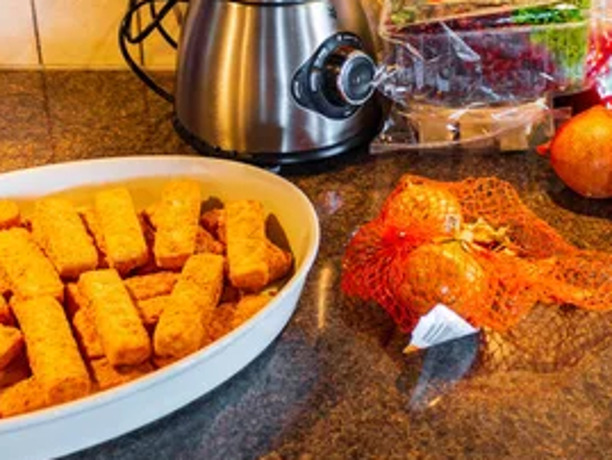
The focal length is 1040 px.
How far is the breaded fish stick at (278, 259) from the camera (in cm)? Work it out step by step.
Endpoints: (272, 242), (276, 281)
Real size ≈ 3.0 cm
Size in the image = √((276 − 272)² + (281 − 242)²) = 39 px
Depth = focal length × real size ÷ size in the image = 1040 × 3.0 ÷ 39 = 80.0 cm
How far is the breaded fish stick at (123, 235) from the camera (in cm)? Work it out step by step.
Endpoints: (107, 188), (130, 272)
Real size ≈ 6.6 cm
Size in the image = √((130 − 107)² + (272 − 188)²) = 87 px
Depth = focal length × real size ÷ size in the image = 1040 × 6.6 ÷ 87 = 78.9 cm
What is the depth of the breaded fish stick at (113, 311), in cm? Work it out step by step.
Endpoints: (92, 270), (134, 365)
Real size ≈ 7.0 cm
Size in the image = √((134 − 92)² + (365 − 270)²) = 104 px
Depth = focal length × real size ÷ size in the image = 1040 × 7.0 ÷ 104 = 70.0 cm
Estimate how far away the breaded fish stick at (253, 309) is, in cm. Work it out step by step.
Endpoints: (231, 324), (276, 293)
Real size ≈ 3.9 cm
Size in the image = √((276 − 231)² + (324 − 293)²) = 55 px
Depth = focal length × real size ÷ size in the image = 1040 × 3.9 ÷ 55 = 73.7 cm
